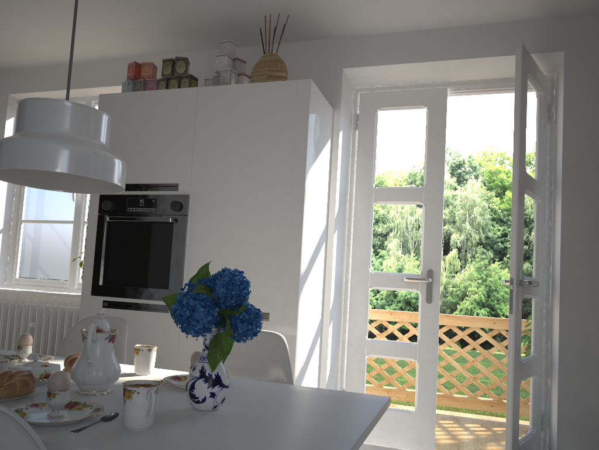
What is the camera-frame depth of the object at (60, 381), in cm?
116.3
